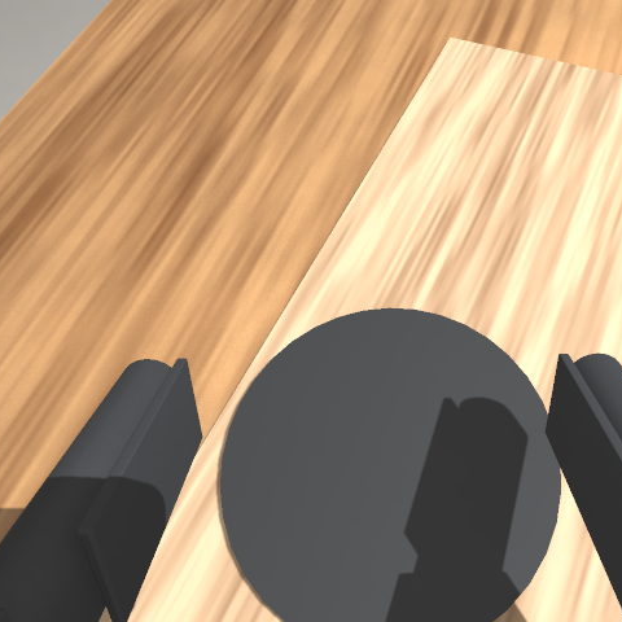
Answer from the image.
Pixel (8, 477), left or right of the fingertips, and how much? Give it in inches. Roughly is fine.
4 in left.

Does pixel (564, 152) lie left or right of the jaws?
Right.

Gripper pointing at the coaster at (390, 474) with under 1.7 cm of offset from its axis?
Nope.

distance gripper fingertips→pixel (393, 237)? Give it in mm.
77 mm.

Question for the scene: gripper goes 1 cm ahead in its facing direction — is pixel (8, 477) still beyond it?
Yep.

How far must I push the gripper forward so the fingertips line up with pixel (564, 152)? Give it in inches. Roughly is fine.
4 in.

